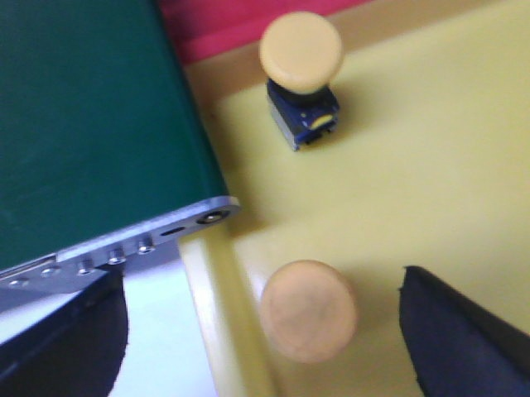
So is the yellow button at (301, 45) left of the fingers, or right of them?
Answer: Right
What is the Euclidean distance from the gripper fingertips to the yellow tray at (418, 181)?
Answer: About 6.3 in
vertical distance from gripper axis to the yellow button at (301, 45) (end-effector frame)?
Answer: Up by 2.6 in
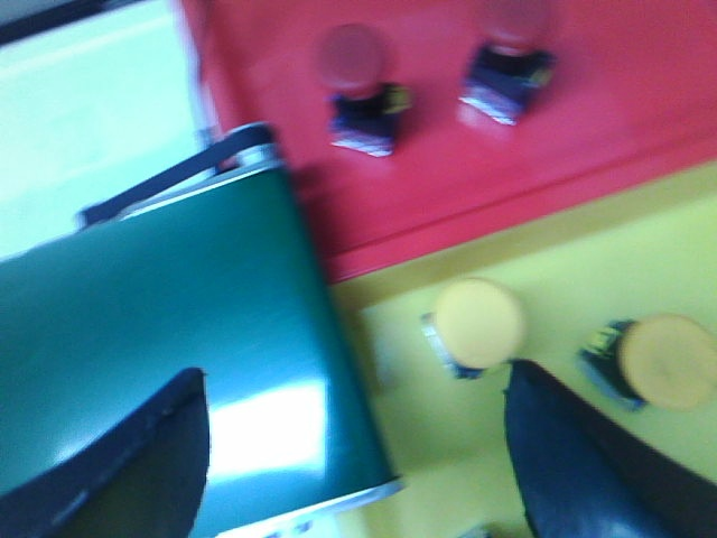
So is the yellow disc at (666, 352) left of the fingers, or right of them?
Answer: Right
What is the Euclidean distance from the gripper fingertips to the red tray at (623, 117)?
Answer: About 11.3 in
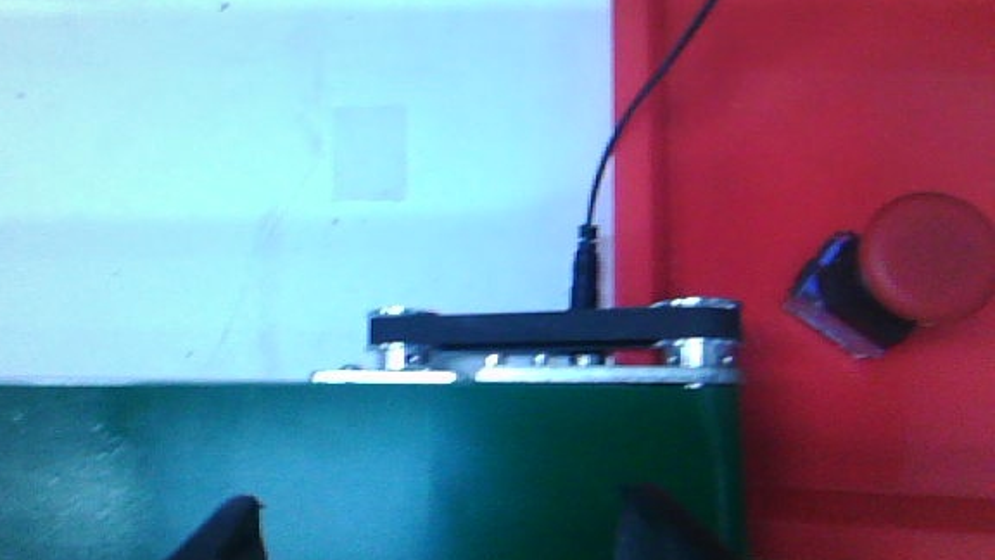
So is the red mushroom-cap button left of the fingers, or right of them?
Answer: Right
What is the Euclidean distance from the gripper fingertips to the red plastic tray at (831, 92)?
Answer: About 11.2 in
